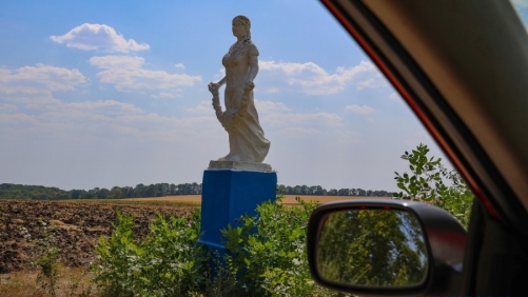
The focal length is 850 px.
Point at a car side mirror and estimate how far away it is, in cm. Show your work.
Location: (387, 250)
Endpoints: (307, 237), (461, 260)
Apparent size = √((461 - 307)² + (260 - 237)²) = 156 px
True size ≈ 22.3 cm
Distance = focal length × true size / apparent size = 850 × 22.3 / 156 = 121.5 cm
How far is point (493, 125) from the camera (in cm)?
102.1
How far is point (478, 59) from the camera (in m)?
1.016
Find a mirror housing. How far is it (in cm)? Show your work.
Location: (435, 243)
Endpoints: (309, 229), (461, 266)
Apparent size = √((461 - 309)² + (266 - 229)²) = 156 px
True size ≈ 20.8 cm
Distance = focal length × true size / apparent size = 850 × 20.8 / 156 = 113.3 cm
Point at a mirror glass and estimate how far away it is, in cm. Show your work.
Location: (372, 249)
Endpoints: (317, 244), (426, 253)
Apparent size = √((426 - 317)² + (253 - 244)²) = 109 px
True size ≈ 16.2 cm
Distance = focal length × true size / apparent size = 850 × 16.2 / 109 = 126.3 cm
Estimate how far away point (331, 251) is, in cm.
136.0
